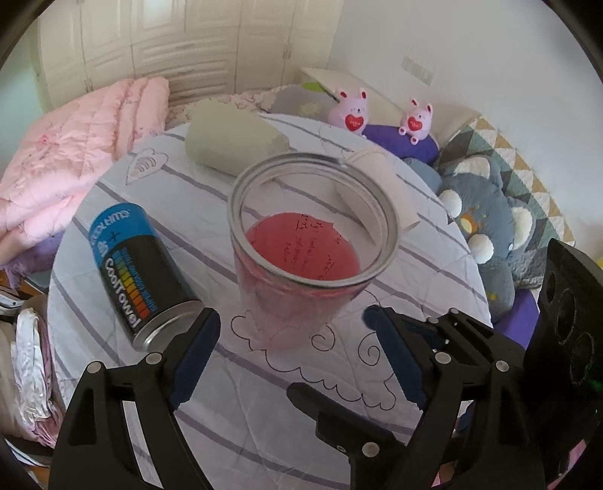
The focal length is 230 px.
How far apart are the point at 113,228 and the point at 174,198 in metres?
0.100

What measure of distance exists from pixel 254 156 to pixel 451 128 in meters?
0.900

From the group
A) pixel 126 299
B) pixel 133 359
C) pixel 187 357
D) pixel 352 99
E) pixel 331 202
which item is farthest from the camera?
pixel 352 99

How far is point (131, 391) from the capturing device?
0.178 ft

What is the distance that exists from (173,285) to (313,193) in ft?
0.602

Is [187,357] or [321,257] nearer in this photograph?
[187,357]

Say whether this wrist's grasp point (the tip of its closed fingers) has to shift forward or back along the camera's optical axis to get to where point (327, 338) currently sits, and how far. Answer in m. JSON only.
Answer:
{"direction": "forward", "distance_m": 0.051}

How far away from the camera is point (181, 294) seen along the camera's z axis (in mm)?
133

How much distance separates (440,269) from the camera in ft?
0.784

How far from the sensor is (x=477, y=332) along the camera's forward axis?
0.113 metres

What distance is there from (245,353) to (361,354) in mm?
96

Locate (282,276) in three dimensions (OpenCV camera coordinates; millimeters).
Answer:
(-4, 8, 68)

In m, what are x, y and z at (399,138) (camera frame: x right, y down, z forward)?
(0.349, -0.371, 0.669)

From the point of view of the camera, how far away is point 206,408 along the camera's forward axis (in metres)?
0.134

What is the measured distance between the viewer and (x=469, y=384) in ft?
0.176

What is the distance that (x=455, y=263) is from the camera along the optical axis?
249mm

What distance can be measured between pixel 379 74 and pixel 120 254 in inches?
64.44

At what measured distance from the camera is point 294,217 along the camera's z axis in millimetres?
122

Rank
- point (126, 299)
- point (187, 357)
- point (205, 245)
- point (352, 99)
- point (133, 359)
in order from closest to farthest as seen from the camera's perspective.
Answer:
point (187, 357), point (126, 299), point (133, 359), point (205, 245), point (352, 99)

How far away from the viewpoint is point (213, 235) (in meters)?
0.211

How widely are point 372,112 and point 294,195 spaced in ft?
3.325

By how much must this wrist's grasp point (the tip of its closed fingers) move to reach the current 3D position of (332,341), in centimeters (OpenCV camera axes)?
(3.0, 4.3, 5.0)

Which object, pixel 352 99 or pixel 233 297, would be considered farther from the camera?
pixel 352 99

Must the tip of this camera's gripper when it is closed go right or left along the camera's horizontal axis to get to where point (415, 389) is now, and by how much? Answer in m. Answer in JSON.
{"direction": "right", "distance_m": 0.043}

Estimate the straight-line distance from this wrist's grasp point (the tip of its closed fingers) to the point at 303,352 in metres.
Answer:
0.064

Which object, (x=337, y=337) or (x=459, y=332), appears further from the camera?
(x=337, y=337)

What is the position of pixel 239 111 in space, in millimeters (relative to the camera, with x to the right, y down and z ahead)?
(-62, -150, 218)
